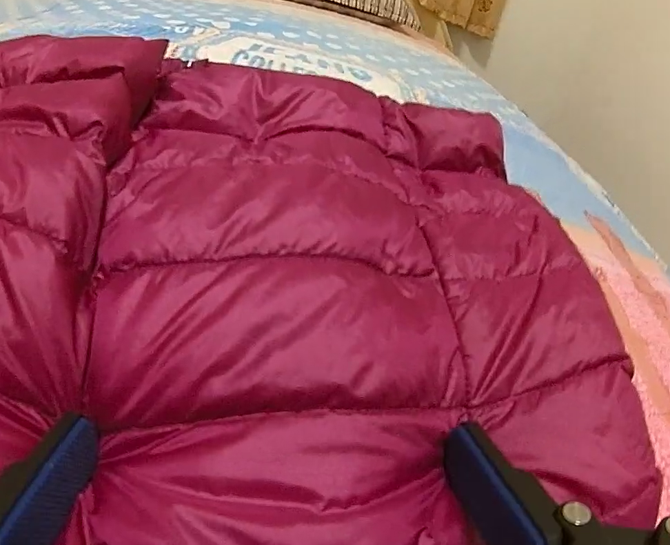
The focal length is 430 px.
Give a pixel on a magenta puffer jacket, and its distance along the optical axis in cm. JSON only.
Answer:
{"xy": [268, 274], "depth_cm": 11.4}

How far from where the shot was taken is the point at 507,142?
1.754ft

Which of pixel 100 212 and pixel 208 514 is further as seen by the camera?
pixel 100 212

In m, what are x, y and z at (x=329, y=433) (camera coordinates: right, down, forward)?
(-0.001, 0.039, 0.098)

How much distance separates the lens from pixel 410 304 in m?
0.126

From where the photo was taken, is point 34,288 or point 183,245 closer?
point 34,288

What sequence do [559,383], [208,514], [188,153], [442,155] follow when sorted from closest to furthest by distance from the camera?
[208,514]
[559,383]
[188,153]
[442,155]

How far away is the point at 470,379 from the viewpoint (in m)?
0.120

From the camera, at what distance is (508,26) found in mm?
1591

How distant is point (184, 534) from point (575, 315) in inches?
5.73

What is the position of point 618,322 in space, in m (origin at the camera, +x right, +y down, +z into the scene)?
(0.213, 0.032, 0.261)

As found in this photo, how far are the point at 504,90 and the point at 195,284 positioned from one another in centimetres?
208.6

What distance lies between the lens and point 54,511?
6.5 cm

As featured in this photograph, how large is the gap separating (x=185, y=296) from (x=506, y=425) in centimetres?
10.1

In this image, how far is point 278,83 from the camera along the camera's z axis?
0.190 meters

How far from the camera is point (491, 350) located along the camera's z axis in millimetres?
126

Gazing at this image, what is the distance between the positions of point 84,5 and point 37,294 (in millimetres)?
826

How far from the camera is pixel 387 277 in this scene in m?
0.130
